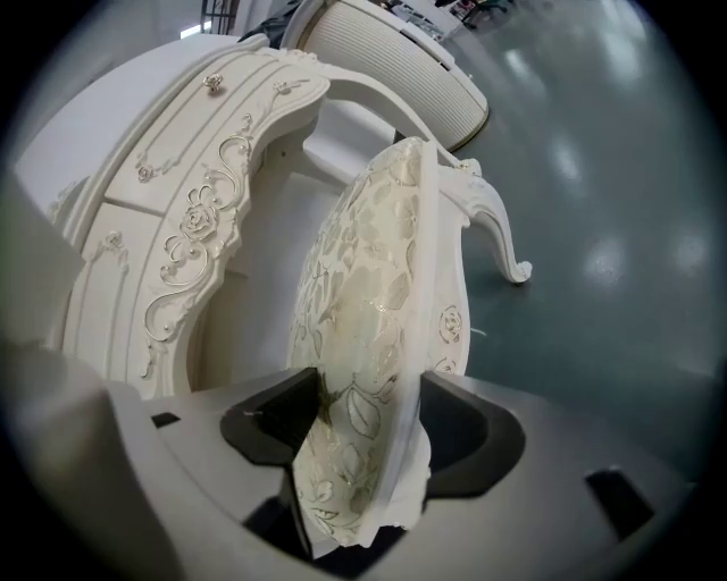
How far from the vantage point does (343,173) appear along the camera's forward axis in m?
0.59

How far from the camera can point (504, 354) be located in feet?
1.07

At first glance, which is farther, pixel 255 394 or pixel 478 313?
pixel 478 313

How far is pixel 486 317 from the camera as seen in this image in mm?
389

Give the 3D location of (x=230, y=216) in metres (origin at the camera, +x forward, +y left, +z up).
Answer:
(0.143, 0.143, 0.077)

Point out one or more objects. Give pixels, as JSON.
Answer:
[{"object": "dressing table", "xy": [172, 251]}, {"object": "stool", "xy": [375, 308]}]

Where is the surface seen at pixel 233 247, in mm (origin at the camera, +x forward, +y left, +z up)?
(159, 148, 47)

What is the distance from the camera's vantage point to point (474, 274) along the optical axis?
443 mm

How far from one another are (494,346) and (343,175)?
74.5 centimetres

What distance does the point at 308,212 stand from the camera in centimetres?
59.8

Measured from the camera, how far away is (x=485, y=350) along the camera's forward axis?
36.9cm

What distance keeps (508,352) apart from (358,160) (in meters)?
0.96

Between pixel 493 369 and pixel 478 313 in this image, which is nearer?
pixel 493 369

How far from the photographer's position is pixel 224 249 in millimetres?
144

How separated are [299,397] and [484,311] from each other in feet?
1.54

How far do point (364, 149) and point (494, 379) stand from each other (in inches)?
42.93

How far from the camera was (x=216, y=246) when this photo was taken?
13.5 cm

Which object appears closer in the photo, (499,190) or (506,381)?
(506,381)
